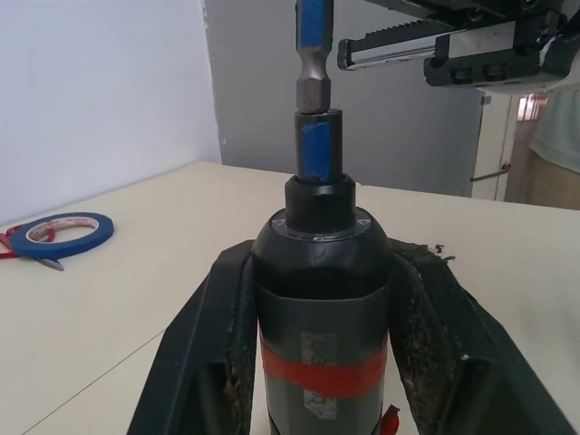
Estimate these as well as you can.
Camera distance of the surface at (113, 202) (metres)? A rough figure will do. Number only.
0.58
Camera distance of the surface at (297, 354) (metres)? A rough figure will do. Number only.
0.08
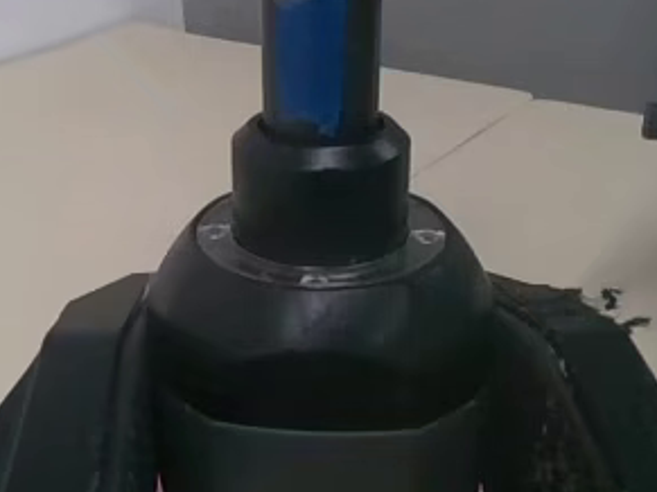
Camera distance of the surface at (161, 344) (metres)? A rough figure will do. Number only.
0.08
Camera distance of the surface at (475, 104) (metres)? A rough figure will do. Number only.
0.59
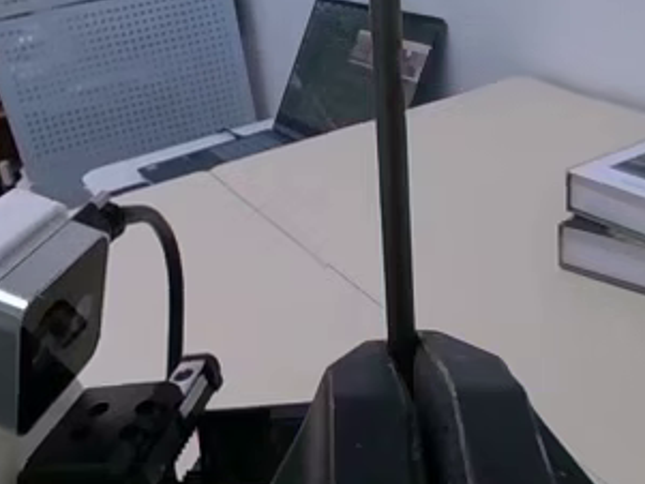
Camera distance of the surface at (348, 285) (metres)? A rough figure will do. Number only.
0.58
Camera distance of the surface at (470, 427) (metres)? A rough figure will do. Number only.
0.07
